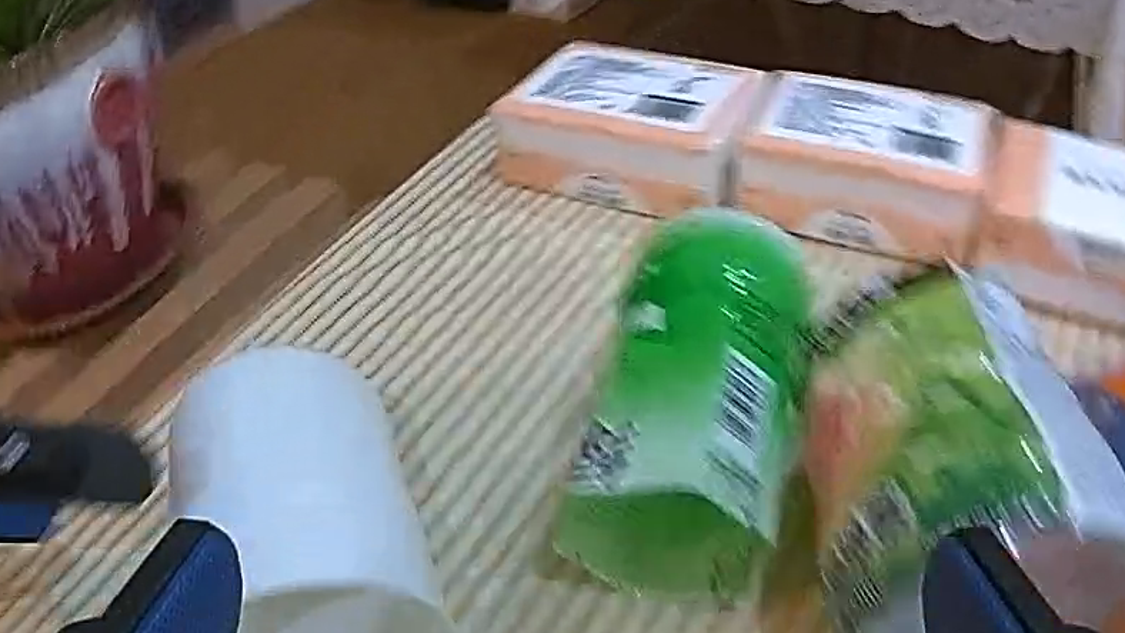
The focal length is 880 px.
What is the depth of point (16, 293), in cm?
38.7
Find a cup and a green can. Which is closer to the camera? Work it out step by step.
Cup: at (319, 537), depth ≈ 19.9 cm
Green can: at (690, 423), depth ≈ 23.1 cm
Depths: 19.9 < 23.1
Answer: cup
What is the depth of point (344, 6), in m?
1.582
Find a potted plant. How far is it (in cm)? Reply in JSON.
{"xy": [33, 180], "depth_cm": 34.5}
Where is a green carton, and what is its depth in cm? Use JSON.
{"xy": [947, 466], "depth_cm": 18.5}
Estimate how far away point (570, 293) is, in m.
0.372
